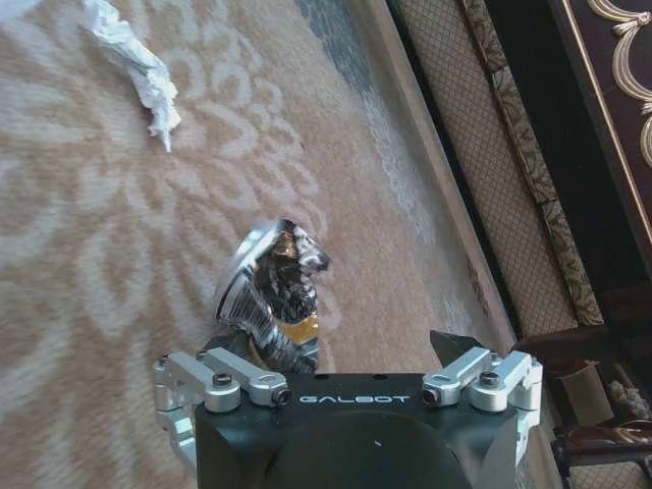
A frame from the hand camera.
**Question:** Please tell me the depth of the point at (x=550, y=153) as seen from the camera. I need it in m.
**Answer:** Depth: 1.204 m.

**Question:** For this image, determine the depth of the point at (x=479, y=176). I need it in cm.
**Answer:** Maybe 165.3 cm.

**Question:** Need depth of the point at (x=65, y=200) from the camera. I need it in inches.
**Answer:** I'd estimate 6.6 in.

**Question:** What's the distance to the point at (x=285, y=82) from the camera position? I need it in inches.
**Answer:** It's about 16.6 in away.

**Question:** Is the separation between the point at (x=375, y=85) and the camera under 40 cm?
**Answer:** nope

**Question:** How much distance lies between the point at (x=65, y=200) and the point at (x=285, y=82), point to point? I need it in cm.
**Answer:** I get 30.6 cm.

